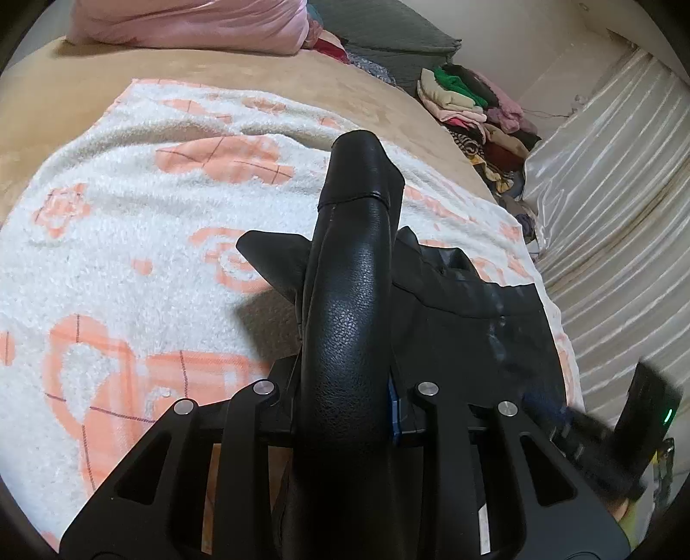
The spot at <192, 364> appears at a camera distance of 5.3 in.
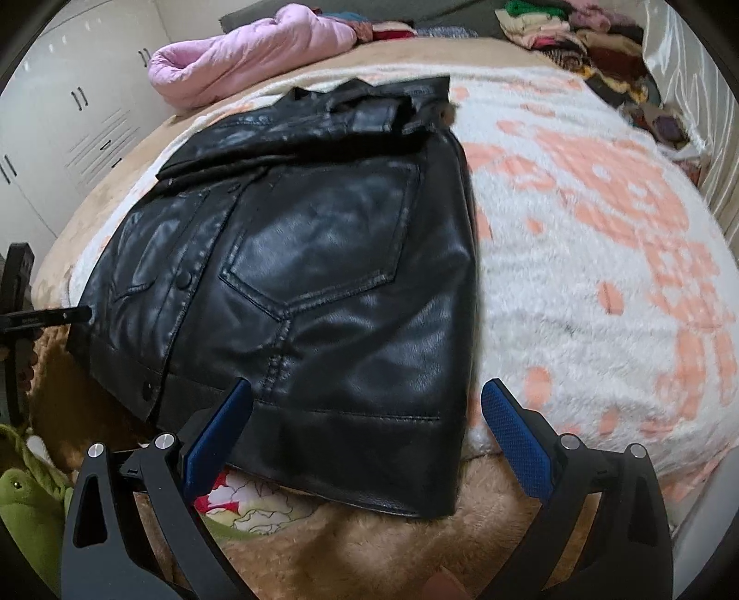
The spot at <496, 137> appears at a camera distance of 9.8 in.
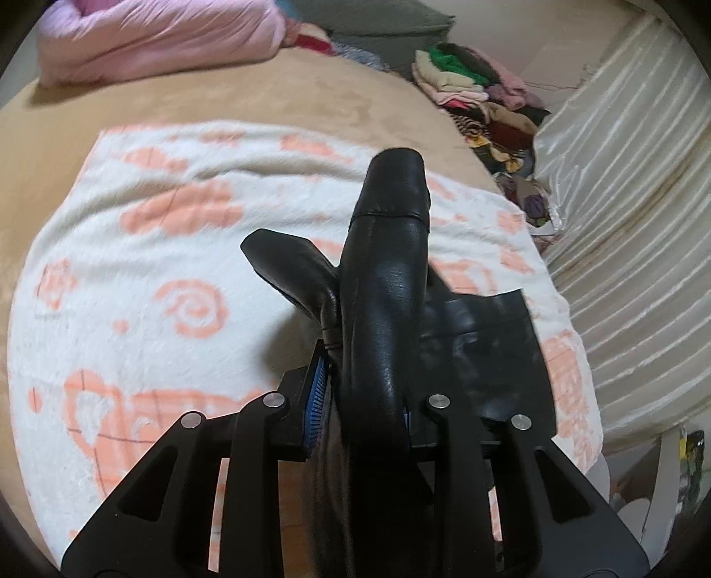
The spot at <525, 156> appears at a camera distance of 59.7 in.
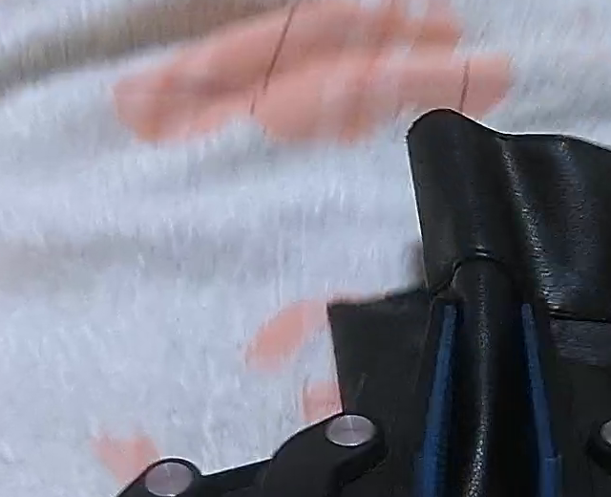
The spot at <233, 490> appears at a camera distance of 3.2 in.
